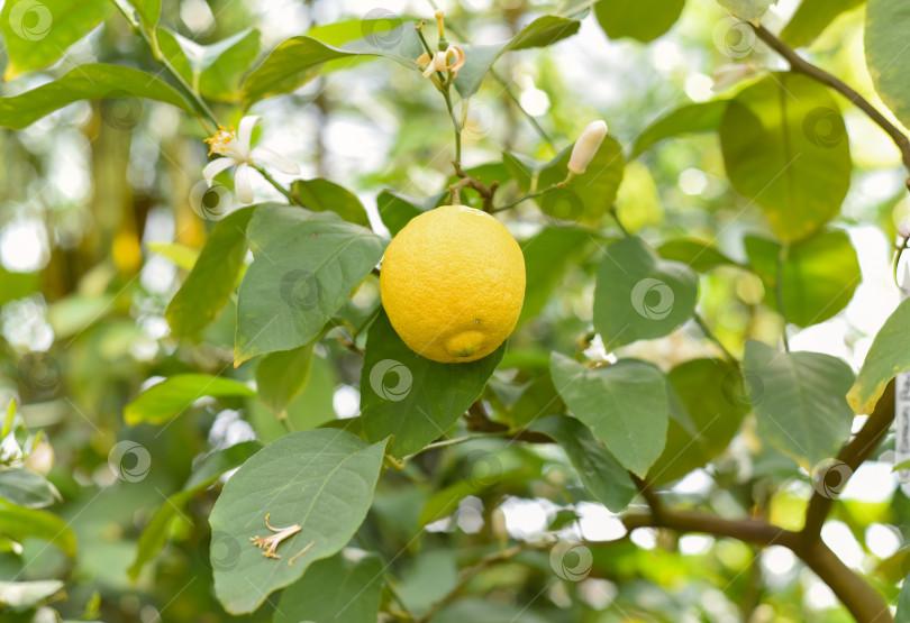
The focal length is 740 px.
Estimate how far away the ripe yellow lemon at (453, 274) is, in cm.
45.6
